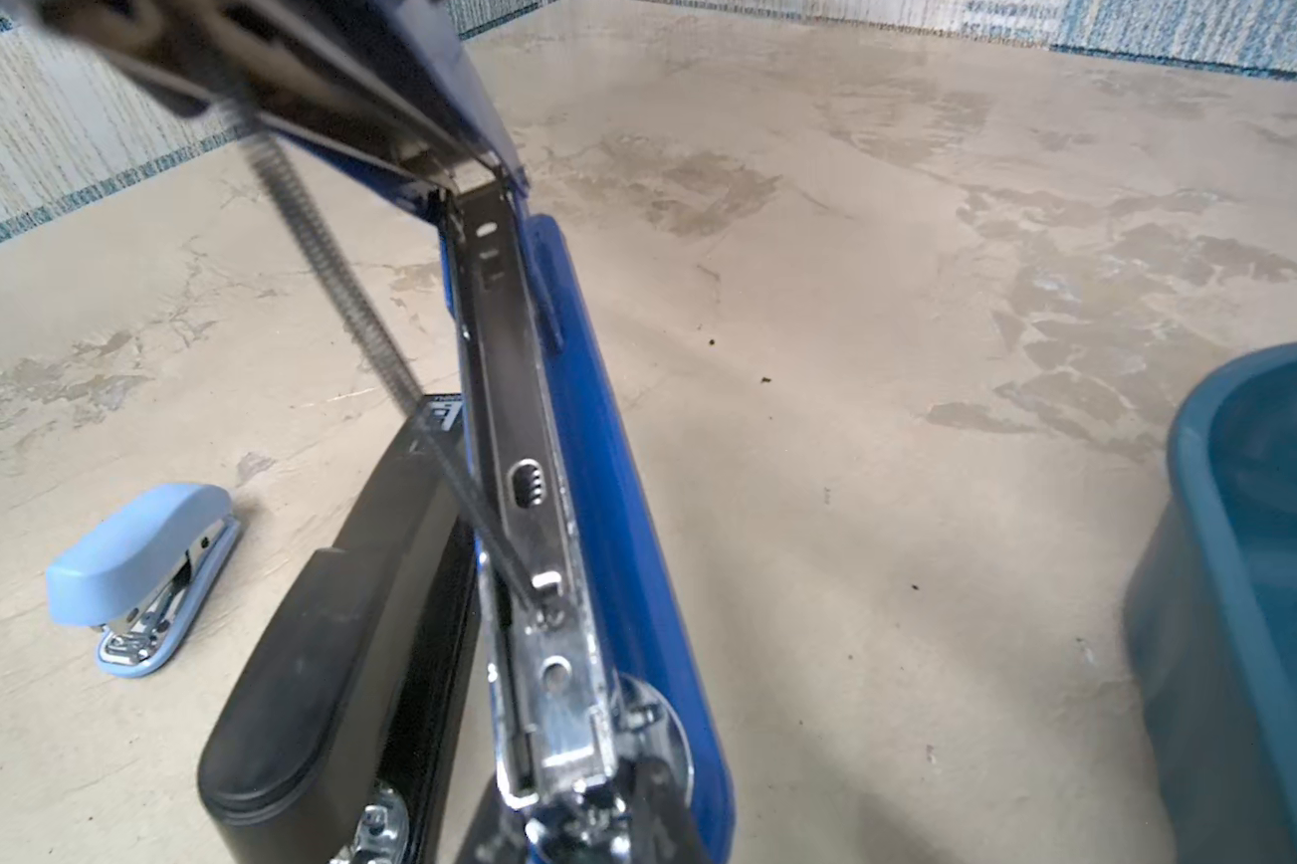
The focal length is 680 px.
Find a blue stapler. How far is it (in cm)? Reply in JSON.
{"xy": [132, 579], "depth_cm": 20.9}
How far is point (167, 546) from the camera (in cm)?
22.2
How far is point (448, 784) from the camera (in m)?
0.182
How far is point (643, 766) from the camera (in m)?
0.089
